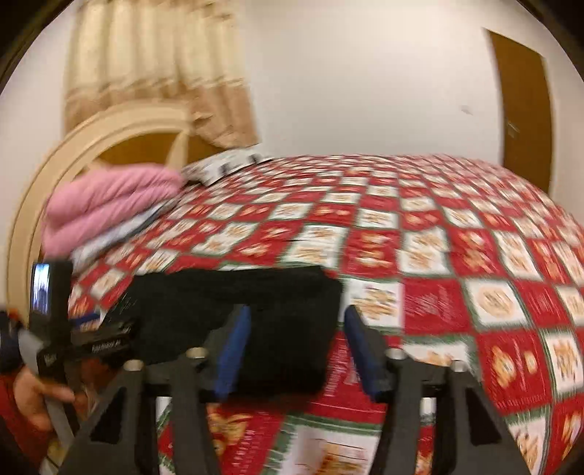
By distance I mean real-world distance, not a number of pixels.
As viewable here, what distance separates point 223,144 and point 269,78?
3.780ft

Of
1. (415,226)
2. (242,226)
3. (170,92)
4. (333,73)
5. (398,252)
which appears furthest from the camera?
(333,73)

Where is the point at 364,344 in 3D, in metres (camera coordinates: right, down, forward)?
(0.028, 0.037, 0.082)

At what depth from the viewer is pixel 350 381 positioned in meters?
0.17

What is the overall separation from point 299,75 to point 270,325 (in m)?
2.38

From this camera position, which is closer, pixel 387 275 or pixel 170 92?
pixel 387 275

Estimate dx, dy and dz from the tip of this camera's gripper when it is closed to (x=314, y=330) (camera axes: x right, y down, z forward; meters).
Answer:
(0.015, 0.028, 0.046)

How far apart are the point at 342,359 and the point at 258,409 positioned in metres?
0.09

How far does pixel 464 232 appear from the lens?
328mm

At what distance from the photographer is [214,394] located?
2.36 inches

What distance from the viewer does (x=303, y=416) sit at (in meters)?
0.15

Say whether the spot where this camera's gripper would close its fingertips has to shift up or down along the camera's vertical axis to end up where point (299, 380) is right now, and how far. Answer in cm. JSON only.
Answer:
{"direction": "down", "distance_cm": 5.8}

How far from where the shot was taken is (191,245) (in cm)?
43.5

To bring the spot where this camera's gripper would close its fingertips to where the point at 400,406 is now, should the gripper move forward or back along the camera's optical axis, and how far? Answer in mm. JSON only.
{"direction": "back", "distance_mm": 80}

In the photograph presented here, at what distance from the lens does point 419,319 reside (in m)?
0.21

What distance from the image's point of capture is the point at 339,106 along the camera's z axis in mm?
1805

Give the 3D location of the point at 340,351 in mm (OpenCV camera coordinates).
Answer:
(45, 96, 199)

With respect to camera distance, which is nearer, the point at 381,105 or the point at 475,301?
the point at 475,301

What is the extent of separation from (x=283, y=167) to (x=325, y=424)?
1082mm

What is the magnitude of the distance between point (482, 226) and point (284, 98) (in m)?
2.23

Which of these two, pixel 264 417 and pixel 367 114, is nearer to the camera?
pixel 264 417

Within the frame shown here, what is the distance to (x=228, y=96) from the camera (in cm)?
132.7

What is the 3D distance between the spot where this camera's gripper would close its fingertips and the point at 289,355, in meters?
0.05

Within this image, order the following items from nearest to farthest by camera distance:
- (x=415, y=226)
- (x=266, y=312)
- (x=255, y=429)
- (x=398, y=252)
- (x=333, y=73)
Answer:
(x=255, y=429) < (x=266, y=312) < (x=398, y=252) < (x=415, y=226) < (x=333, y=73)

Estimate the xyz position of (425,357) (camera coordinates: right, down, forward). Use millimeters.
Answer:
(126, 102, 172)

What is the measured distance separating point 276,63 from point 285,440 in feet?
8.55

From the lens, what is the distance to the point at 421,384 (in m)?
0.06
